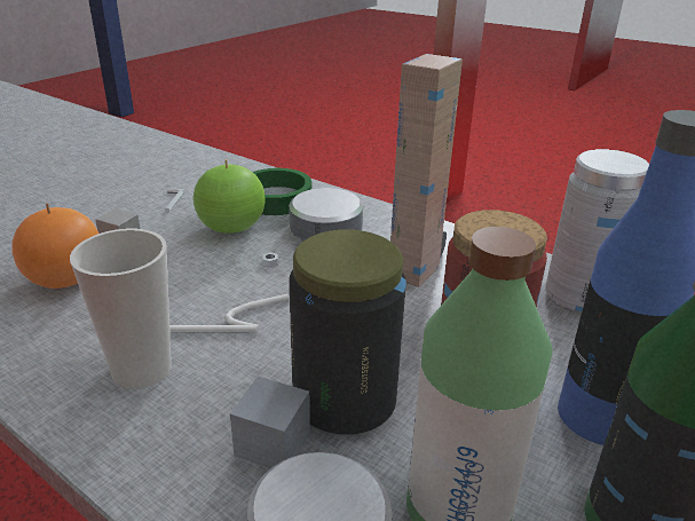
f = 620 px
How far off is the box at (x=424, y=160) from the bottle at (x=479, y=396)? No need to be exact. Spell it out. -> Twenty-nine centimetres.
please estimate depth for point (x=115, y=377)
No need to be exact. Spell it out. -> Forty-nine centimetres.
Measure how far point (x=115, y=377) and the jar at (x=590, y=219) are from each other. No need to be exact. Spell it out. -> Forty-two centimetres.
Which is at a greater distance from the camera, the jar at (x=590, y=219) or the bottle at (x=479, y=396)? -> The jar.
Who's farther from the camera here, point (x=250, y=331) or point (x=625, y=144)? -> Point (x=625, y=144).
